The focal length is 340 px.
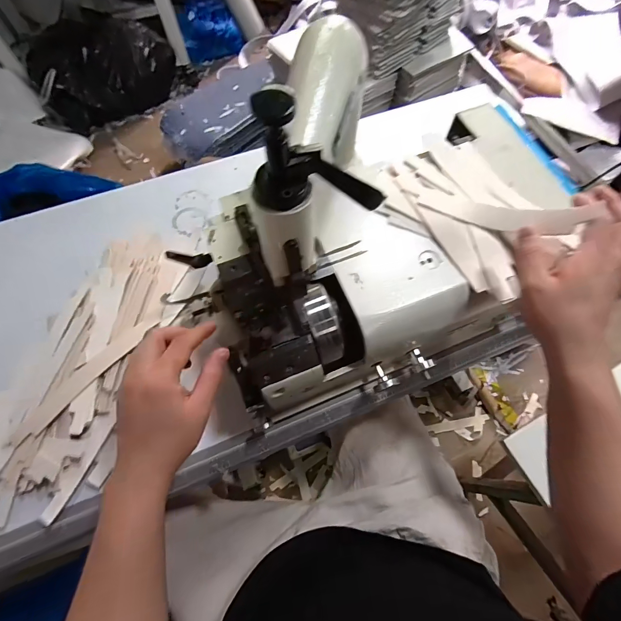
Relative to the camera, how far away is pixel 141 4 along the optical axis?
173.0 centimetres

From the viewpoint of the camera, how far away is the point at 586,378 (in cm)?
30.3

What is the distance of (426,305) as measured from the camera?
0.391 m

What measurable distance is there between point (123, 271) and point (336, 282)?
0.349 meters

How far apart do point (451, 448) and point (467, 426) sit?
95 millimetres

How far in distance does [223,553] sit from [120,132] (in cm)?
186.6

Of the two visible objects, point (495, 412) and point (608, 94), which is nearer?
point (495, 412)

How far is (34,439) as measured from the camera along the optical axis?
44.5 centimetres

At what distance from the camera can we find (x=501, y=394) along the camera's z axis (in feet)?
3.776

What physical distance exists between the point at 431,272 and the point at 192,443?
0.318 m

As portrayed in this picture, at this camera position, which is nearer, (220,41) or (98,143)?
(98,143)

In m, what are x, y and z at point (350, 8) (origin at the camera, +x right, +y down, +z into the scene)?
(0.120, -0.884, 0.998)

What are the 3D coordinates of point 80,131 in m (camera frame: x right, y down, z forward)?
(-1.039, -0.811, 1.582)

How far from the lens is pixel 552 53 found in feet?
5.052

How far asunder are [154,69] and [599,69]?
197.7cm

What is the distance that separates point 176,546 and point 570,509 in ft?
1.790

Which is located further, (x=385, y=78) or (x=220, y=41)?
(x=220, y=41)

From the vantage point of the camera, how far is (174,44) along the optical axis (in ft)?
5.283

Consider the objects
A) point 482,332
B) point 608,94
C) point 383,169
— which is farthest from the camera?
point 608,94

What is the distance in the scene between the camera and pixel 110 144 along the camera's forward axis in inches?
62.67

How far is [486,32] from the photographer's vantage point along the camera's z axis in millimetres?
1561

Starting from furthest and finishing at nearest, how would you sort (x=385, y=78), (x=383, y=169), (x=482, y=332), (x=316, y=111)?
(x=385, y=78) → (x=482, y=332) → (x=383, y=169) → (x=316, y=111)

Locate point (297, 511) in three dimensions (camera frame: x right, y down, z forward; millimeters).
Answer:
(-19, 315, 539)
